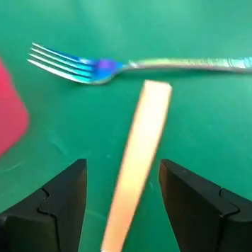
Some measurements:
Does the extended centerline of the gripper come within 32 mm of the cream-handled fork located at (134, 159)? yes
Determine if the end effector, advanced 50 mm along its pointing direction, would still be short of the cream-handled fork located at (134, 159). no
